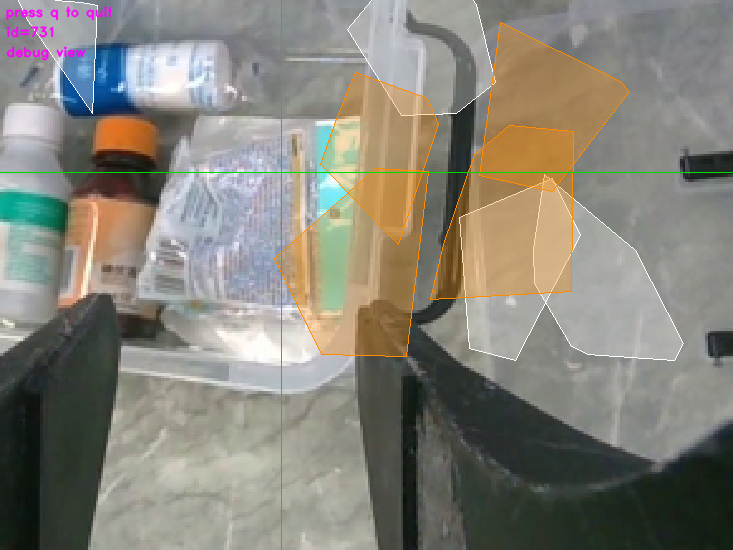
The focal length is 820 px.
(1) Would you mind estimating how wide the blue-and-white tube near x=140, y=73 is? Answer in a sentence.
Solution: The blue-and-white tube near x=140, y=73 has a width of 31 mm.
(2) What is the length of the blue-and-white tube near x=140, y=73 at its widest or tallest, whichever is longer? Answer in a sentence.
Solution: The physical length of the blue-and-white tube near x=140, y=73 comes to roughly 87 mm.
